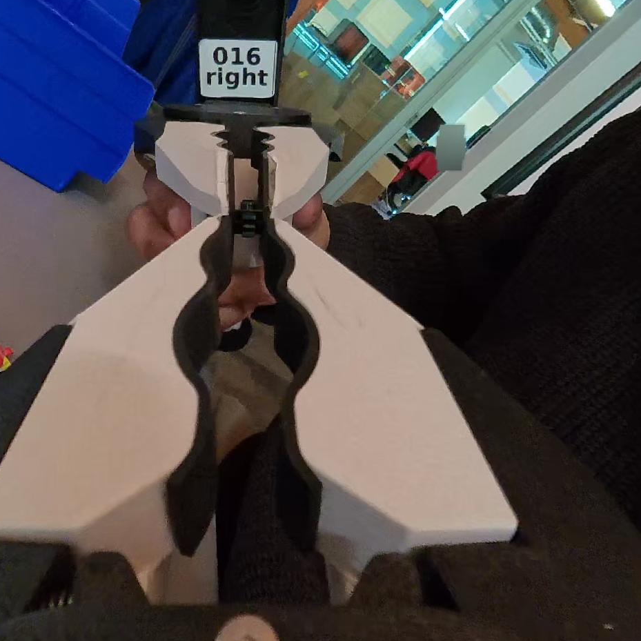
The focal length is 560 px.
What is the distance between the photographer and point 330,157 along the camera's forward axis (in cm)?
23.1

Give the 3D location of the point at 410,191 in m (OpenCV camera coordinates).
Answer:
(0.636, -0.979, 4.136)

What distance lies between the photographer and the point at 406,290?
428 mm

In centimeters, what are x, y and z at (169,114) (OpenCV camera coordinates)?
(-7.1, -9.6, 24.3)

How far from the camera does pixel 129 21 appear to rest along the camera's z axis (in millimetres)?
455

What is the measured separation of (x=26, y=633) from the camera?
0.05 m

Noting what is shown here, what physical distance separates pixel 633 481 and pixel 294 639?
8.22 inches

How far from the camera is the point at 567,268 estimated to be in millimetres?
326

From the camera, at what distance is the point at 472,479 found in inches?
2.94

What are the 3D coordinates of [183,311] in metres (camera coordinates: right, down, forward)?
(-0.024, -0.002, 0.096)

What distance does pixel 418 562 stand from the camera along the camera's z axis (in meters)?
0.07

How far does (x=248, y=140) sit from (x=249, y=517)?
6.99 inches

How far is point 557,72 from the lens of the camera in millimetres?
2924

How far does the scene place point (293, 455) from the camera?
3.00 inches
